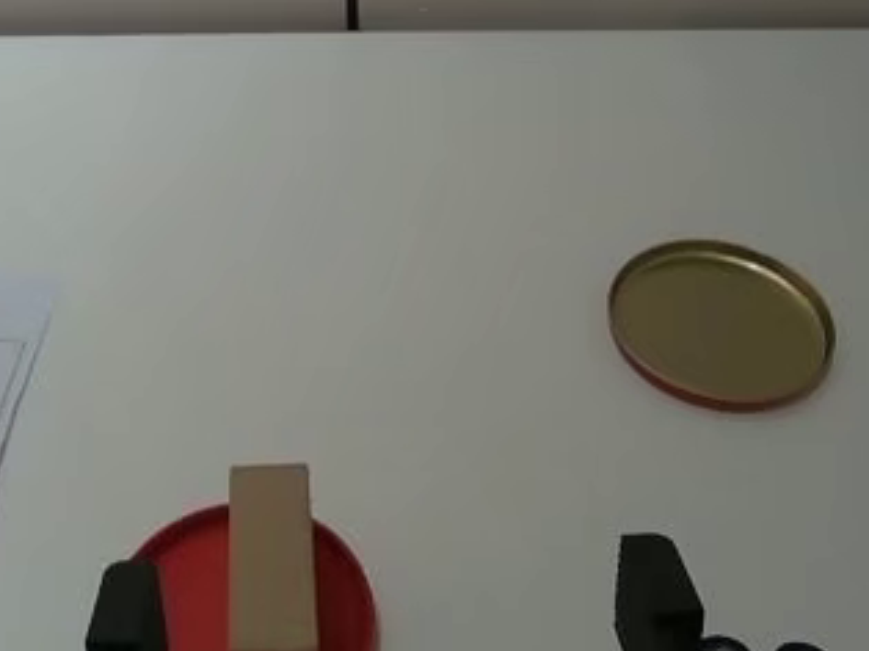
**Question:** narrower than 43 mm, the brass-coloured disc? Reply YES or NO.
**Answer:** NO

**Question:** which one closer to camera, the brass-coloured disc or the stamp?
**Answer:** the stamp

